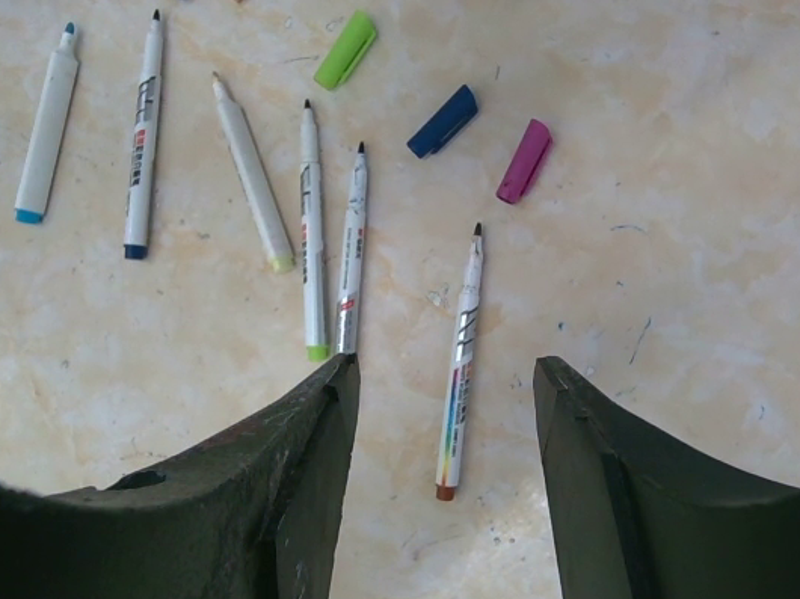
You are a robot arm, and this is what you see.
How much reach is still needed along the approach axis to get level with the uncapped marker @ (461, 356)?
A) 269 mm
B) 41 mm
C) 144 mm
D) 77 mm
D) 77 mm
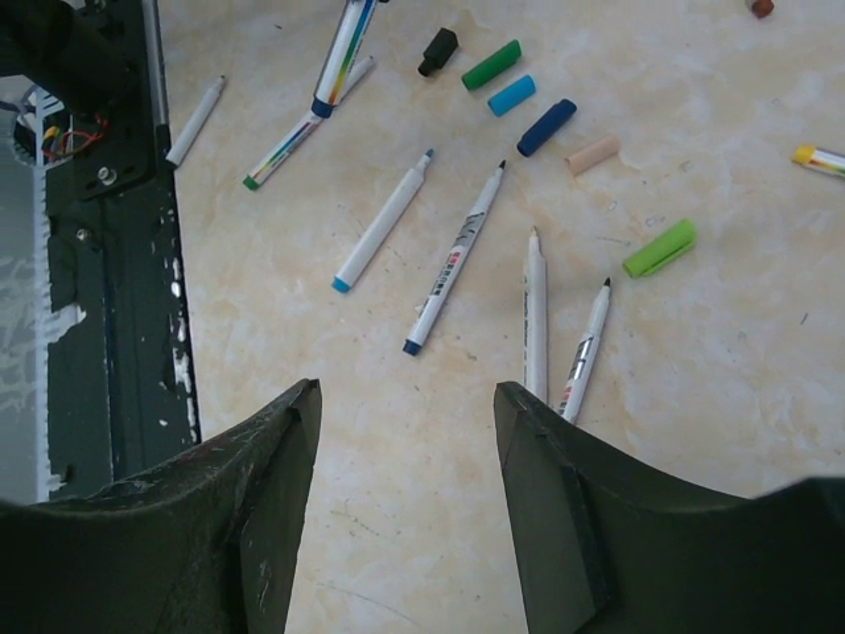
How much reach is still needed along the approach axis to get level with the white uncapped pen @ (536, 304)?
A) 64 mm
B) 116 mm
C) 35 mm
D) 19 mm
B) 116 mm
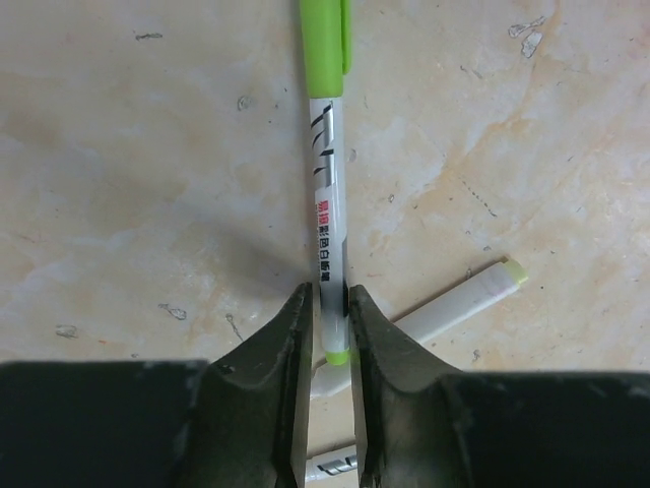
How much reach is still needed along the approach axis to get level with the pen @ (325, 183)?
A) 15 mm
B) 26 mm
A) 15 mm
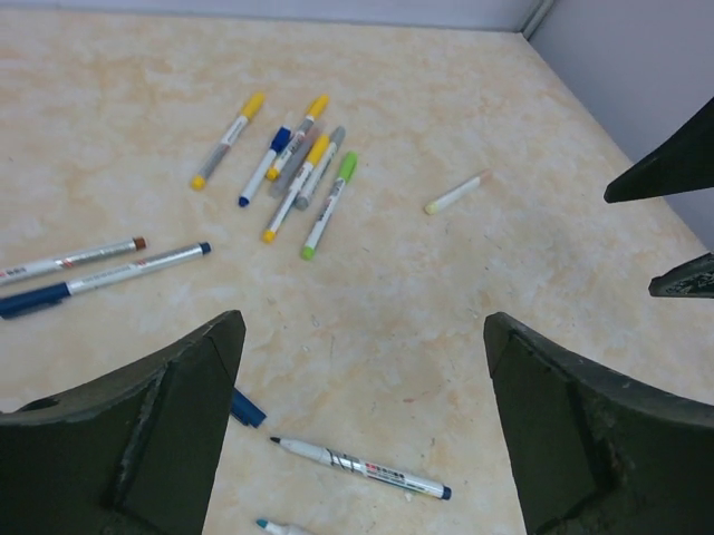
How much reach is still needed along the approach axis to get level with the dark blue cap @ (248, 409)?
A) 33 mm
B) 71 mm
A) 33 mm
